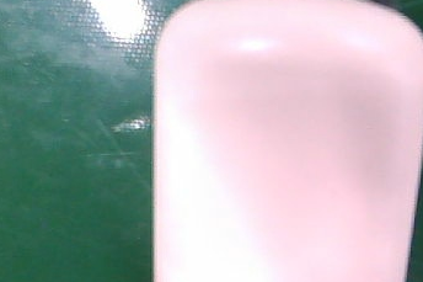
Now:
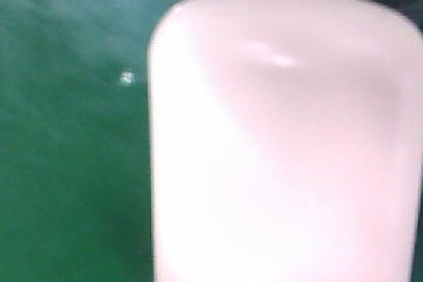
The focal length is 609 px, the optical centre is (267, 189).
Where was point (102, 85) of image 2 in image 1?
[34, 78]
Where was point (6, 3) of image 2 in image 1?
out of view
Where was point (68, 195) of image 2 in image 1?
out of view
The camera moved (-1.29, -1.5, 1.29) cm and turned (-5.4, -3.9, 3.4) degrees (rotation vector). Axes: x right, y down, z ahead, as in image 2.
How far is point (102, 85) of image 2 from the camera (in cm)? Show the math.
Same point in image 1: (34, 78)
Lens distortion: small
With the camera's turn undone = (34, 78) rotated by (5.4, 3.9, -3.4) degrees = (68, 34)
Shift in y = 34 - 85 = -51 px
Pixels from centre = 34 - 189 = -155 px
Depth = (focal length * move down - pixels from centre * move ahead) / shift = (609 * (-1.5) - (-155) * 1.29) / (-51) = (-913.5 - (-199.95)) / (-51) = -713.55 / (-51) = 14.0 cm
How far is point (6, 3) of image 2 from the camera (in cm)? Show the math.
Same point in image 1: out of view, so can't triangulate
Estimated depth ≈ 13.4 cm
